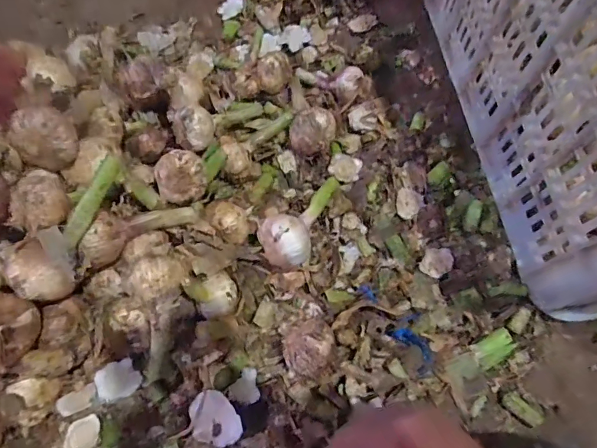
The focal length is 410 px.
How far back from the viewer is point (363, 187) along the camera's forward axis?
0.49 meters

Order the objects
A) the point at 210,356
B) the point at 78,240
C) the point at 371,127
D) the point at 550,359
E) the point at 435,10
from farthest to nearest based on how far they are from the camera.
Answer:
1. the point at 435,10
2. the point at 371,127
3. the point at 550,359
4. the point at 210,356
5. the point at 78,240

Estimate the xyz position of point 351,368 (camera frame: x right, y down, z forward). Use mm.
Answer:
(50, 136, 391)

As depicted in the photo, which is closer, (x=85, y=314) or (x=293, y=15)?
(x=85, y=314)

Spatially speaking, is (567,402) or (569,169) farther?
(567,402)

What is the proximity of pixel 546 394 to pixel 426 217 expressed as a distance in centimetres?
22.0

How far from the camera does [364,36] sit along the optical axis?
0.59 meters

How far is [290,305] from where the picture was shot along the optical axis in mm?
436

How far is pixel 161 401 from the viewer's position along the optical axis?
0.41 metres

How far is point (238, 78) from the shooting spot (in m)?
0.52

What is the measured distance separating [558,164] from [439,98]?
0.676 feet

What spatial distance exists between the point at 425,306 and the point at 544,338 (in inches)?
5.13

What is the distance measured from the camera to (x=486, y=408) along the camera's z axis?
16.87 inches

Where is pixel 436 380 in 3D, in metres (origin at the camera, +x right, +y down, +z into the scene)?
(0.146, 0.165, 0.435)

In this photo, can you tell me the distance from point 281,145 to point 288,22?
0.20m

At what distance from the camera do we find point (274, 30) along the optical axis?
59.3 centimetres

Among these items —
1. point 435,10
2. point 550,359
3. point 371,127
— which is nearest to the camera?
point 550,359

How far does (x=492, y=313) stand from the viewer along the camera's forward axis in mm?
450

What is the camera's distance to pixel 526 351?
0.44 metres

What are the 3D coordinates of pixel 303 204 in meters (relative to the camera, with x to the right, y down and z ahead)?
(0.006, -0.022, 0.470)

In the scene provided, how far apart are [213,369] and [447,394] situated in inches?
9.52

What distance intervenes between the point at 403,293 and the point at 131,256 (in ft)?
0.95
